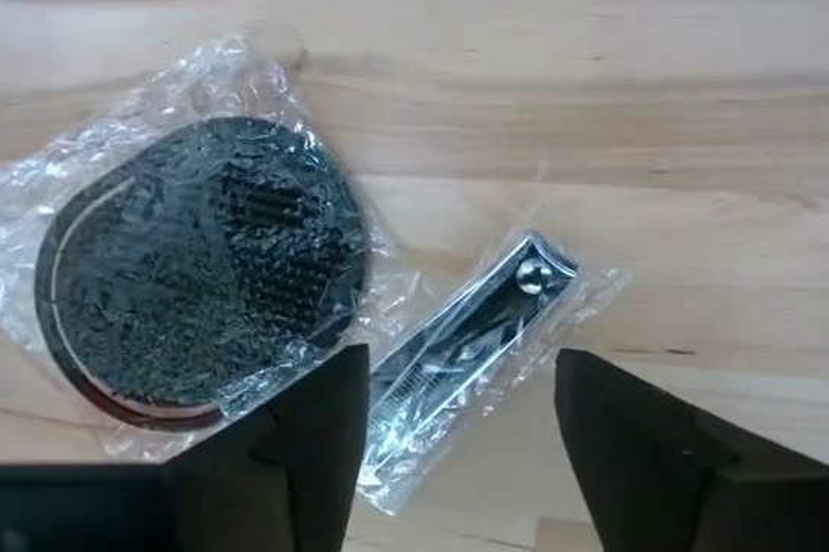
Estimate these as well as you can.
If the black round disc near (208, 276) had been mistakenly moved to exactly where the silvery nail clipper near (470, 341) is, which way would it need to go back in the image, right or left?
Options: right | left
-> left
From the camera's view, which side of the silvery nail clipper near (470, 341) should you push, right or left, to slide it away from the black round disc near (208, 276)?
Options: right | left
-> left
